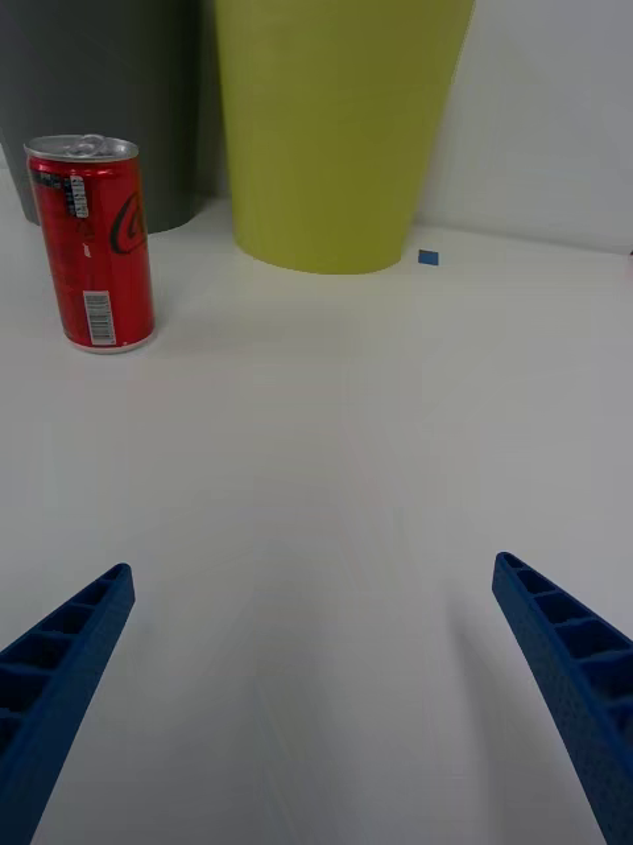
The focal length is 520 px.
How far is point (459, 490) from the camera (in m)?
0.239
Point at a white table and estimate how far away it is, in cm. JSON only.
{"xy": [329, 475], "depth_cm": 23.9}
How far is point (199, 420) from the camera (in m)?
0.261
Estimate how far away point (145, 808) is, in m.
0.132
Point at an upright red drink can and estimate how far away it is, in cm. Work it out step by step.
Pixel: (94, 246)
Opposite edges: (79, 134), (105, 351)
Span in pixels = √((105 - 79)² + (351 - 134)²) = 219 px
True span ≈ 11.2 cm
Distance from the camera = focal length × true span / span in pixels = 520 × 11.2 / 219 = 26.6 cm
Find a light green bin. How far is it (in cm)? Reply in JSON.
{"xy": [336, 124], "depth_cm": 35.2}
